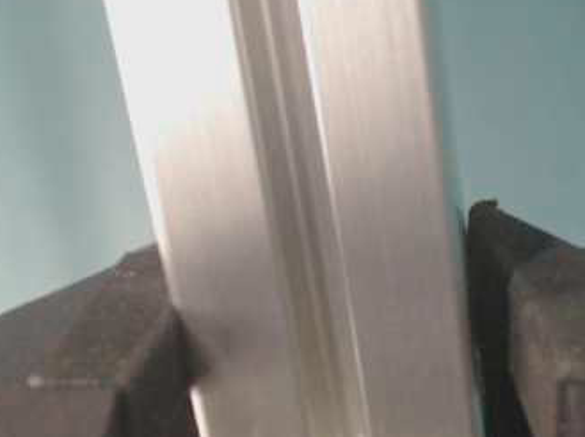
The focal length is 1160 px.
In the depth comparison of point column 196, row 393 and point column 6, row 25, the closer one is point column 196, row 393.
The Euclidean distance from point column 196, row 393 to point column 358, row 125 measures three centimetres.
From point column 6, row 25 to point column 136, row 306 it is twenty-eight centimetres.
Point column 136, row 306 appears at a camera distance of eleven centimetres.
The actual distance between point column 409, row 327 and point column 377, row 25 is close to three centimetres.
